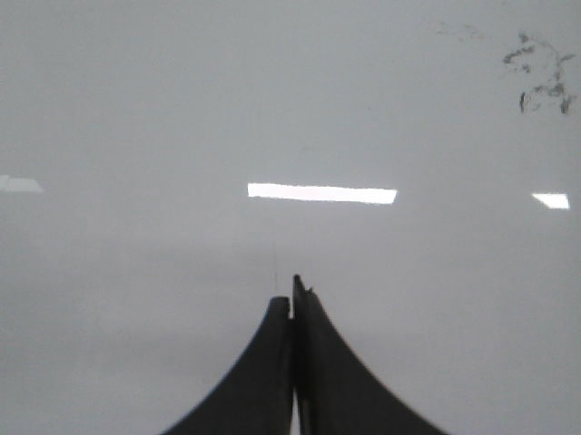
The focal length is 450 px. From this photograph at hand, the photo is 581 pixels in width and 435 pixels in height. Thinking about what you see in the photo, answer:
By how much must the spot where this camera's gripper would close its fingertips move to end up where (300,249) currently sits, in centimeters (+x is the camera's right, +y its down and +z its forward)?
(0.7, -0.1, 20.2)

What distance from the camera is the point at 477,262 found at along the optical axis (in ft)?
1.038

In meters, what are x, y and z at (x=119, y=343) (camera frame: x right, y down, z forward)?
(-0.120, 0.097, 0.321)

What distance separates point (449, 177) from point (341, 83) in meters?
0.103

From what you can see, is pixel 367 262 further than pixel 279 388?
Yes

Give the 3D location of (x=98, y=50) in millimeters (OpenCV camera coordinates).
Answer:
(-138, -114, 329)

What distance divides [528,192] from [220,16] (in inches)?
10.09

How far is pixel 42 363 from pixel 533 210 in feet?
1.202

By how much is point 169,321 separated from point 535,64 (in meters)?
0.323

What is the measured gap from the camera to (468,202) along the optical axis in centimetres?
32.1

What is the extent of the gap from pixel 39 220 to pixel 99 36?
14.1cm

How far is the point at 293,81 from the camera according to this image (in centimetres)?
32.7

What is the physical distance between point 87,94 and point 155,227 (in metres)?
0.108

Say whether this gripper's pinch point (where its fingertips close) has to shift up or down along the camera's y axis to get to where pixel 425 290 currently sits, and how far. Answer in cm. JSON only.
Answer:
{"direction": "down", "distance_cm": 2.7}

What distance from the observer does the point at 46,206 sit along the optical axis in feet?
1.066

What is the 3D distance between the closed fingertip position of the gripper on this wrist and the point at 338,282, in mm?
203

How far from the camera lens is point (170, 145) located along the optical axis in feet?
1.067

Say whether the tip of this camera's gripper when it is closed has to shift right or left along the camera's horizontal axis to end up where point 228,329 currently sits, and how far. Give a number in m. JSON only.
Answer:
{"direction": "left", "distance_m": 0.045}

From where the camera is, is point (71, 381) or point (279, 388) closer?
point (279, 388)

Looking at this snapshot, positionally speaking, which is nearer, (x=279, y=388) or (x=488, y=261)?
(x=279, y=388)

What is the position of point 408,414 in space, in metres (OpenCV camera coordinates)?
(0.017, 0.030, 0.065)

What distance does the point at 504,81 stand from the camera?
0.328 meters

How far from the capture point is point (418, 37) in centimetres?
32.9

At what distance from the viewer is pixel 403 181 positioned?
32.2 centimetres

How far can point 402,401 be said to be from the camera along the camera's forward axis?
0.315 meters
